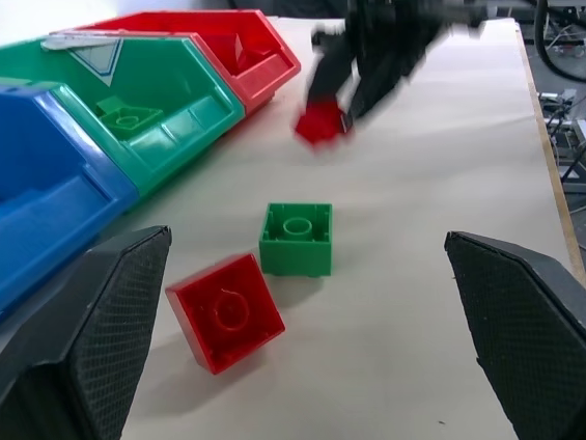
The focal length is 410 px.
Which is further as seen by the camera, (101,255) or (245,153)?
(245,153)

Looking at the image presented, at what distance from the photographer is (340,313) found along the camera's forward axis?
0.180 m

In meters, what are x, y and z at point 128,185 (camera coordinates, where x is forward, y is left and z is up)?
(0.207, 0.085, 0.018)

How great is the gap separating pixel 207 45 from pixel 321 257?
0.790ft

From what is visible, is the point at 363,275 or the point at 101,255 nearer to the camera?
the point at 101,255

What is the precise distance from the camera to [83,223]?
183 mm

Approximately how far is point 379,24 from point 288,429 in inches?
8.36

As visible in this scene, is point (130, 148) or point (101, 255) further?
point (130, 148)

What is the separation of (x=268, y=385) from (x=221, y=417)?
0.020 m

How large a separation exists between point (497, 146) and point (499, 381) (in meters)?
0.262

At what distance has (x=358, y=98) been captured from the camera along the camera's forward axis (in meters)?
0.242

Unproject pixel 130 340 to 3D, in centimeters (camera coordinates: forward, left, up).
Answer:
(7.4, 3.0, -2.2)

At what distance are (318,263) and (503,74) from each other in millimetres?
374

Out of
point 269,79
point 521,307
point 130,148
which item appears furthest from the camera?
point 269,79

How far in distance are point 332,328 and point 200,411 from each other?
0.062 m

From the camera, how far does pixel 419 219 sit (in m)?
0.232

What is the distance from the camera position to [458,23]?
22.8 cm

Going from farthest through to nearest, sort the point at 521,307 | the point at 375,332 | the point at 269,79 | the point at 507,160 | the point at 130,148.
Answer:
the point at 269,79 → the point at 507,160 → the point at 130,148 → the point at 375,332 → the point at 521,307

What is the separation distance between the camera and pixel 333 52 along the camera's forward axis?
0.815ft

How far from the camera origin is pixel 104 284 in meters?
0.067

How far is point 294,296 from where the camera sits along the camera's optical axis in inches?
7.45

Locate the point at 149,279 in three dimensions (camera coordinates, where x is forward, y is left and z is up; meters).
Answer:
(0.086, 0.031, -0.013)

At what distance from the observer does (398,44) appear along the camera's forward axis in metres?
0.234
